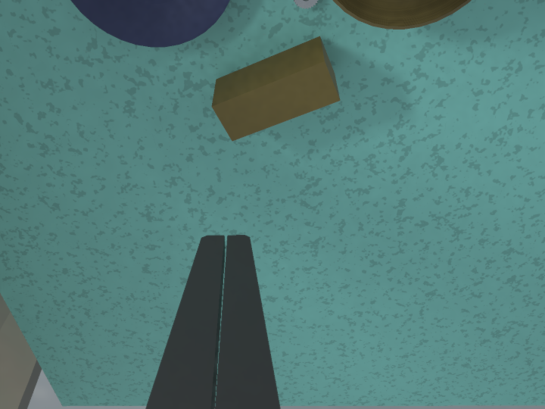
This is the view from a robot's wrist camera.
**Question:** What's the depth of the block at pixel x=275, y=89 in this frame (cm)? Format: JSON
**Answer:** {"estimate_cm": 51}

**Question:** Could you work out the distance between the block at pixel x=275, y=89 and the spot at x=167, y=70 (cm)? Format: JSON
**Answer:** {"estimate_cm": 13}

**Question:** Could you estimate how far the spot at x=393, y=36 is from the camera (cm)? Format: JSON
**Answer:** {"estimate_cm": 54}

